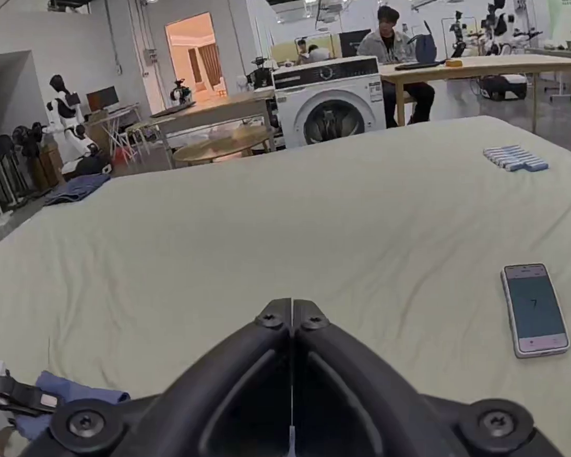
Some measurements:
Q: What's the depth to the spot at pixel <121, 78>? I need it in feet. Leave out the unit.
A: 17.1
Q: Distance, the spot at pixel <168, 317> to the spot at pixel <266, 105>? I need it in feet. Leave out the unit.
A: 4.8
Q: What's the depth of the spot at pixel <168, 317> in this frame? I need it in feet. Leave out the unit.
A: 1.6
